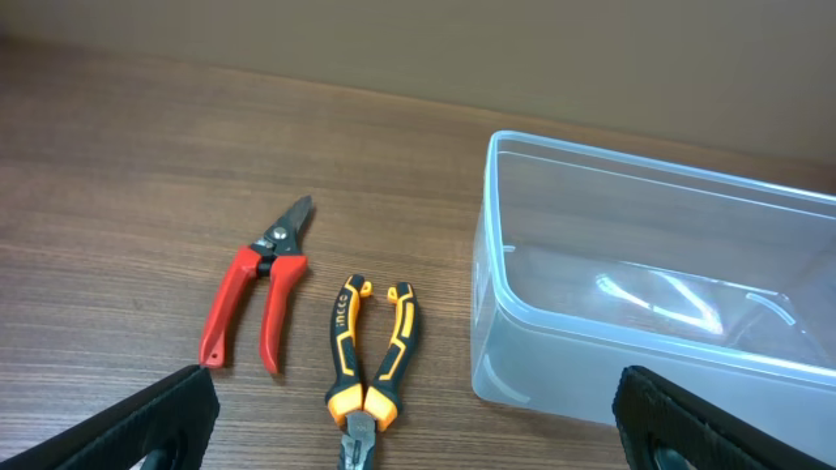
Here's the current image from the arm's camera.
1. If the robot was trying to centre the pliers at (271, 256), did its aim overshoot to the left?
no
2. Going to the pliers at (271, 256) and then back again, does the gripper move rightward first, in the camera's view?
no
